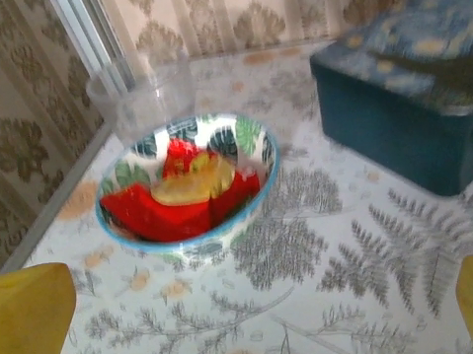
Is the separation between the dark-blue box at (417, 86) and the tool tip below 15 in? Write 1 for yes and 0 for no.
1
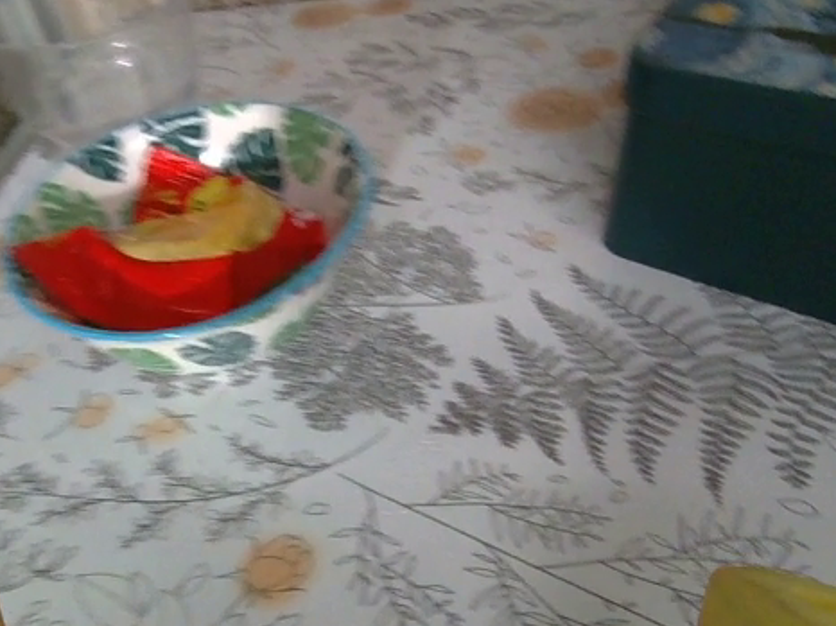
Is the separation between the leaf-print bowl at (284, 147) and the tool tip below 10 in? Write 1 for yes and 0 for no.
1
